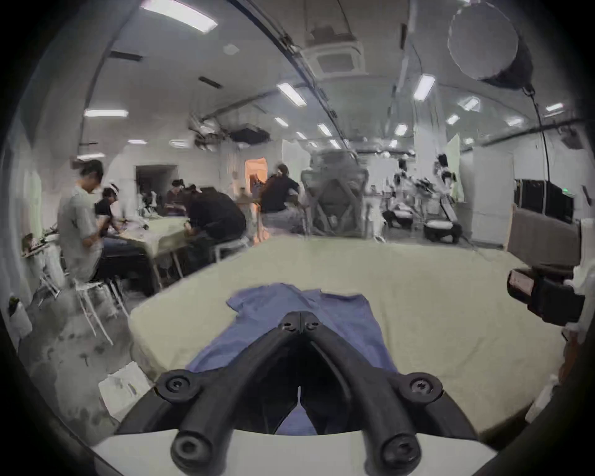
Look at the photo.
For the spot at (298, 295) versus the spot at (268, 101), the deeper object is the spot at (268, 101).
Seen from the camera, the spot at (395, 197) lies at a depth of 3.44 m.
The picture puts the spot at (193, 179) at a depth of 6.00 m.
The distance from the camera to the spot at (418, 250) is 0.92 m.
From where the picture was taken, the spot at (187, 147) is about 5.47 m away.
